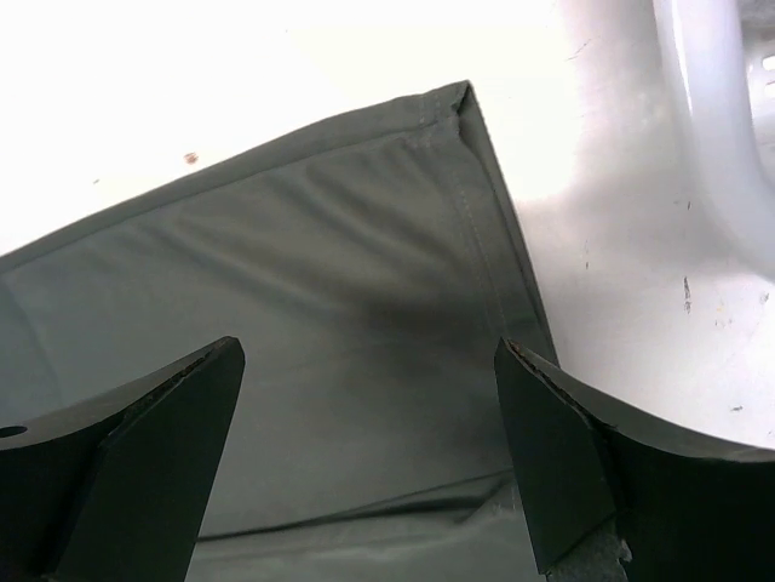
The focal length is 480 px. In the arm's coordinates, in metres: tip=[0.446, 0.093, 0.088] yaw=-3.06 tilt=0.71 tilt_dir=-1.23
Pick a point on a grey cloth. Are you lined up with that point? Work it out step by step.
Grey cloth: pixel (354, 247)
Where the gripper would land if lowered vertically: (409, 303)
Error right in the image ~ -0.026 m
Error up in the image ~ 0.024 m
Image right, in the arm's axes = (cos(yaw), sin(yaw)) = (cos(-3.06), sin(-3.06)) = (-0.997, -0.082)
Image up, in the arm's axes = (-sin(yaw), cos(yaw)) = (0.082, -0.997)
Move = error right * image right + error up * image up = -0.026 * (-0.997, -0.082) + 0.024 * (0.082, -0.997) = (0.028, -0.022) m
New position = tip + move = (0.446, 0.093) + (0.028, -0.022) = (0.474, 0.071) m
Distance to move = sqrt(0.028**2 + (-0.022)**2) = 0.036 m
Lined up (within 0.02 m)? 0.036 >= 0.02, so no
